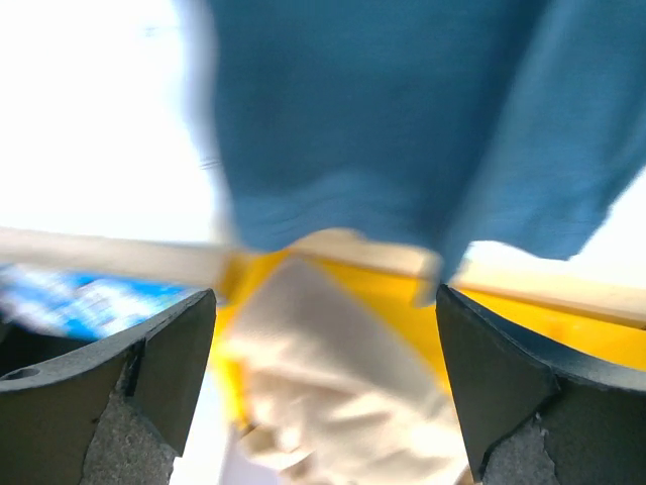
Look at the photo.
quick check: the point at (135, 237) or the point at (351, 454) closer to cam?
A) the point at (135, 237)
B) the point at (351, 454)
B
How far into the scene is the point at (59, 255), counting from the camera?
A) 139 millimetres
B) 245 millimetres
C) 433 millimetres
B
Would you say the point at (339, 162) sits under 240 millimetres away from the camera?
A) Yes
B) No
A
